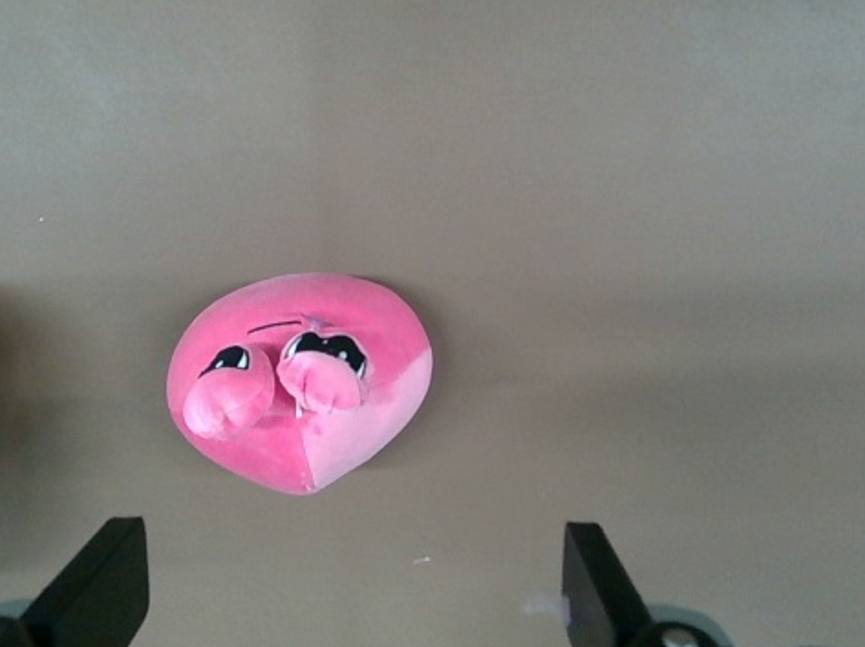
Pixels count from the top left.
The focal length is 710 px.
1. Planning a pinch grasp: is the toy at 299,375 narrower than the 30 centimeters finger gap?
yes
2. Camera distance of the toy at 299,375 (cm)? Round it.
40
